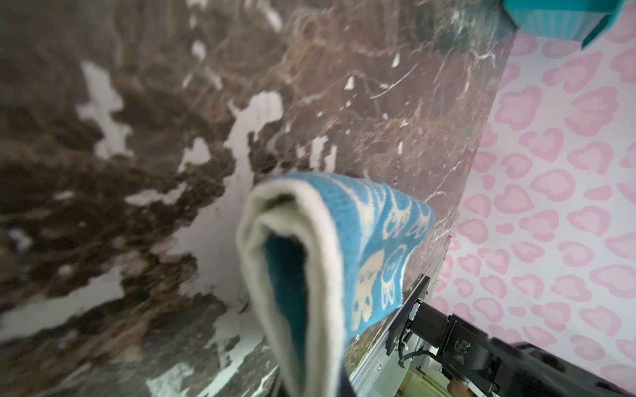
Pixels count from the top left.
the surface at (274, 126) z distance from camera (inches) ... 3.7
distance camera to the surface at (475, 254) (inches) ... 25.8
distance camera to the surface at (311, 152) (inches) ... 4.5
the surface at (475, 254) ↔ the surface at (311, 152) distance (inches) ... 29.6
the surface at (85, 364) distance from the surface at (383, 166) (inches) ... 7.4
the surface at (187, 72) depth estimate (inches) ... 2.6
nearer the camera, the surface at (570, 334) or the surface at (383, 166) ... surface at (383, 166)
